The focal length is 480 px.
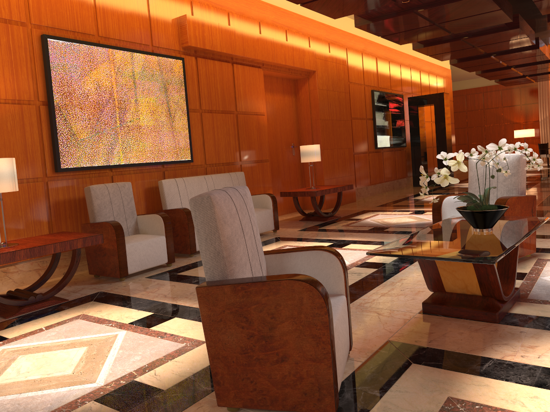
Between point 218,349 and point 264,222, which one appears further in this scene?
point 264,222

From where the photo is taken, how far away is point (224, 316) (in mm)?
2010

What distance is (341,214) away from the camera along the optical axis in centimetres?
849

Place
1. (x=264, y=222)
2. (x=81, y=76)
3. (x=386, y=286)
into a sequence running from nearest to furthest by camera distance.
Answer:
(x=386, y=286) < (x=81, y=76) < (x=264, y=222)

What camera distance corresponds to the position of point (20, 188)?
480 centimetres

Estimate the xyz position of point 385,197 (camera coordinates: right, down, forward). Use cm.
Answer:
(254, 25, 1093)

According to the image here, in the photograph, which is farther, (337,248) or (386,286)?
(337,248)

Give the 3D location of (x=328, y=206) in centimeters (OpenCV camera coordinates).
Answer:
(108, 40, 954)

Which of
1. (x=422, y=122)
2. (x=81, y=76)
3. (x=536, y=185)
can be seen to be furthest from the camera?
(x=422, y=122)

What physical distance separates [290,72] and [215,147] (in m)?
2.63

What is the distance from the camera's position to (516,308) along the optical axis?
309 cm

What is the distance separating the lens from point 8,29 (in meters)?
4.75

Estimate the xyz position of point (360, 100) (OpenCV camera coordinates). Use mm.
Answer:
(2013, -2046, 11185)

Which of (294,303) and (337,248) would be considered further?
(337,248)

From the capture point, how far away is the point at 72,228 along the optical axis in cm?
525

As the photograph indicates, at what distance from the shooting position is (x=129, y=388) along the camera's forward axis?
239 cm

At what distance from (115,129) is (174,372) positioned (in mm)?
3803

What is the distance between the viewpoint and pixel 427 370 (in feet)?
7.64

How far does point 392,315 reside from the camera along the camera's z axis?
3139 millimetres

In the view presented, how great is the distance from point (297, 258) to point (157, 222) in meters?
2.99

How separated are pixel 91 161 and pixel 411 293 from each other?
3761 mm

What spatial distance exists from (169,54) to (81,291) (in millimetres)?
3439

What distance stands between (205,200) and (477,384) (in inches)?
58.3
